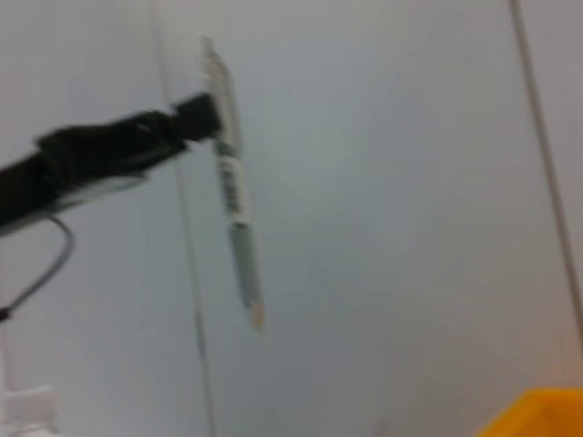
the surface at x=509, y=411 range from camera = 39cm.
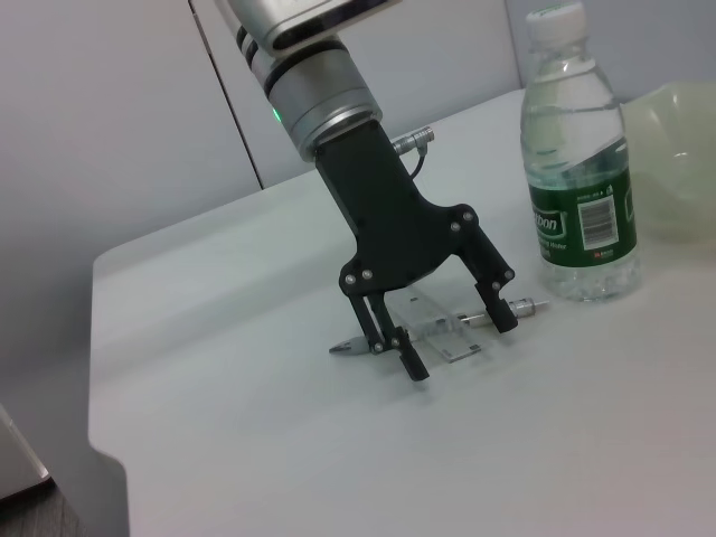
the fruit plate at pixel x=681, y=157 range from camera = 57cm.
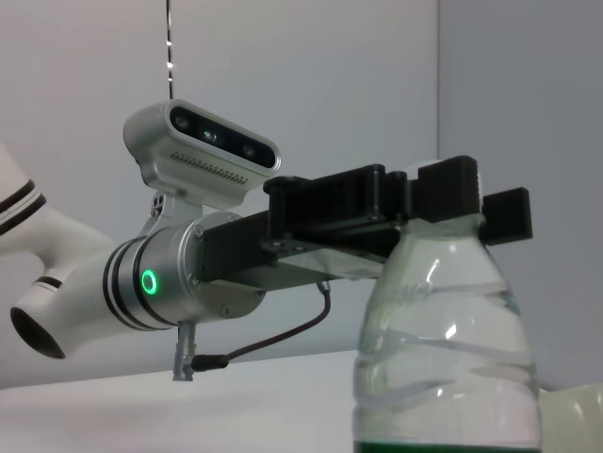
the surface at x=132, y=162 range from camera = 71cm.
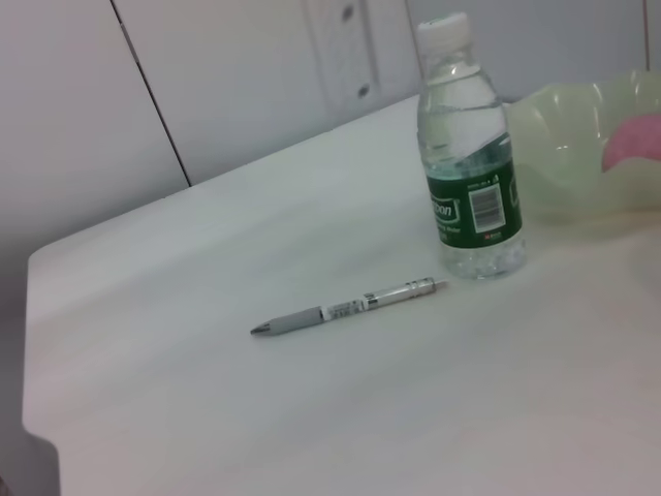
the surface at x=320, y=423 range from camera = 36cm.
